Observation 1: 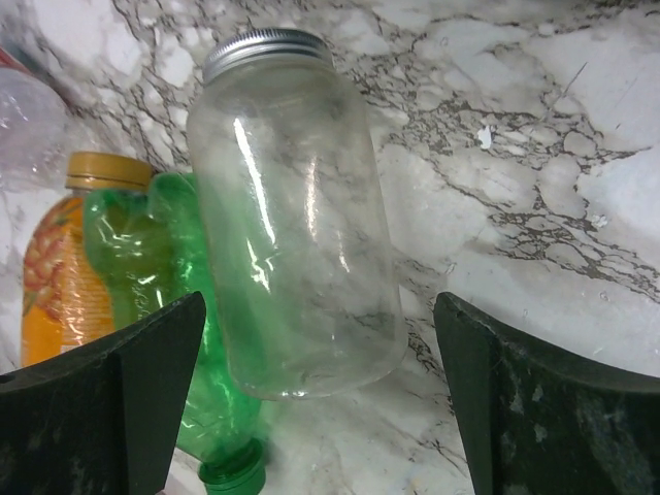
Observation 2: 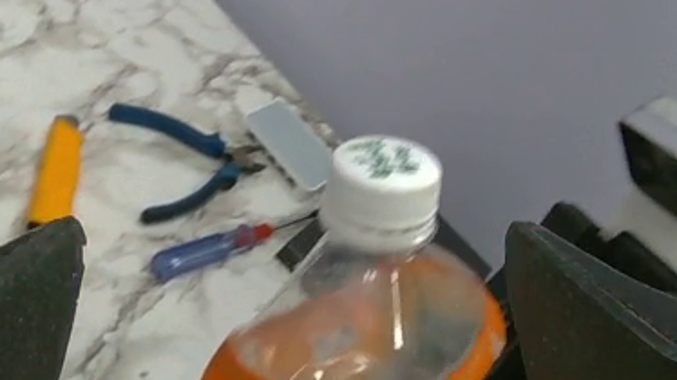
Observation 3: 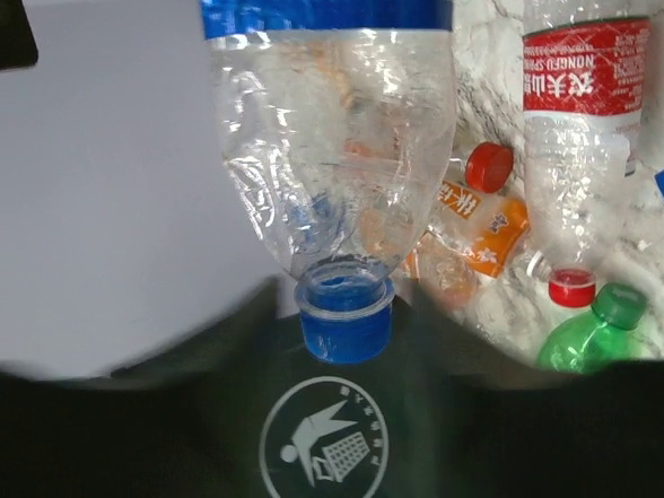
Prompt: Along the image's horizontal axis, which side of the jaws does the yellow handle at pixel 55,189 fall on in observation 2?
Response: Left.

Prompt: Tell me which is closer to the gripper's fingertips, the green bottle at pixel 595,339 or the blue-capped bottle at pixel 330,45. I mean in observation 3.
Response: The blue-capped bottle.

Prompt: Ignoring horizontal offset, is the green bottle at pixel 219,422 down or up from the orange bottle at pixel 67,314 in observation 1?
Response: Down.

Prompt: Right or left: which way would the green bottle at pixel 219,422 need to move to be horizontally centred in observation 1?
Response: Right.

